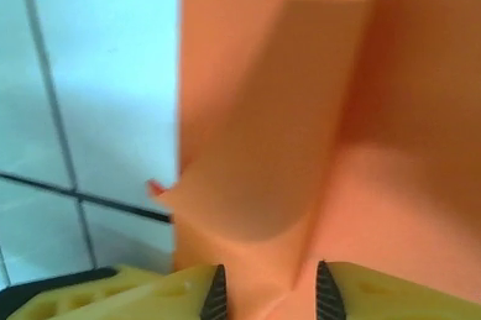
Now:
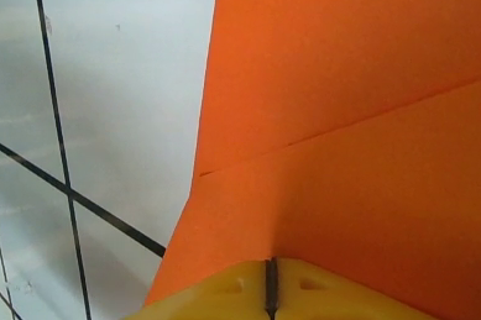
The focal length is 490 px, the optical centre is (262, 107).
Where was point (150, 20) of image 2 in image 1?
[137, 44]
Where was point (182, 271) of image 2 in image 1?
[182, 227]
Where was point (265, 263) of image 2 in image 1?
on the gripper
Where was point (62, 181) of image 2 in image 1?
[69, 187]
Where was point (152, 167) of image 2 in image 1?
[149, 154]
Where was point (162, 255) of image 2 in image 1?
[164, 221]
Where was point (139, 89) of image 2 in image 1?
[133, 97]
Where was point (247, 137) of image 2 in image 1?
[218, 111]
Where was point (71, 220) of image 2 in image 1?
[79, 221]
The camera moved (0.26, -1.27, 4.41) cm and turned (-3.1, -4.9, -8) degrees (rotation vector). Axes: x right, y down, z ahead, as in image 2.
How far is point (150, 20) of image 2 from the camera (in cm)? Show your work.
Same point in image 1: (137, 44)
Lens distortion: small
With the camera's turn undone = (137, 44) rotated by (3.1, 4.9, 8) degrees = (191, 4)
Parallax in x = 191 − 150 = 41 px
Pixels from centre = 191 − 262 = -71 px
Depth = (focal length × move right − pixels from centre × move ahead) / parallax = (490 × 0.26 − (-71) × 4.41) / 41 = (127.4 − (-313.11)) / 41 = 440.51 / 41 = 10.7 cm
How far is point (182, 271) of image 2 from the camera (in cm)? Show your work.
Same point in image 1: (182, 227)
Lens distortion: small
With the camera's turn undone = (182, 227) rotated by (3.1, 4.9, 8) degrees = (211, 189)
Parallax in y = 189 − 271 = -82 px
Pixels from centre = 189 − 107 = 82 px
Depth = (focal length × move down − pixels from centre × move ahead) / parallax = (490 × (-1.27) − 82 × 4.41) / (-82) = (-622.3 − 361.62) / (-82) = -983.92 / (-82) = 12.0 cm
